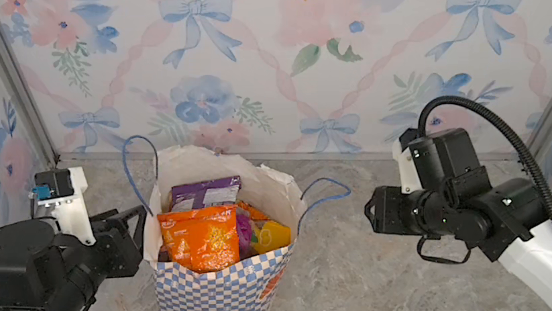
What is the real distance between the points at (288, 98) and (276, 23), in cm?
18.8
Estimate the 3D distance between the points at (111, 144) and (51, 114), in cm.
15.1
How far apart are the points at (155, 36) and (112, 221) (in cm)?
57.1
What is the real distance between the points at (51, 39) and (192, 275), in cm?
62.9
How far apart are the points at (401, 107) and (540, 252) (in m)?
0.733
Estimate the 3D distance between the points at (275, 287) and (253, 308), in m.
0.050
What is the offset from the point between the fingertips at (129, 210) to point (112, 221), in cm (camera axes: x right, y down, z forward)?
0.2, 1.2, -8.4
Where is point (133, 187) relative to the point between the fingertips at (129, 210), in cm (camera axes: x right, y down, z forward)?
-1.7, -3.4, 8.2
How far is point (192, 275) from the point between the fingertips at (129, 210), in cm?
13.1
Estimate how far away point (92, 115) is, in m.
1.180
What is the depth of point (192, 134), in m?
1.217
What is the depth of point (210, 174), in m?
0.935
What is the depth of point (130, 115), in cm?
117.5
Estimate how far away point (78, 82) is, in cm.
110.6
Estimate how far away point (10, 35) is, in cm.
101.4
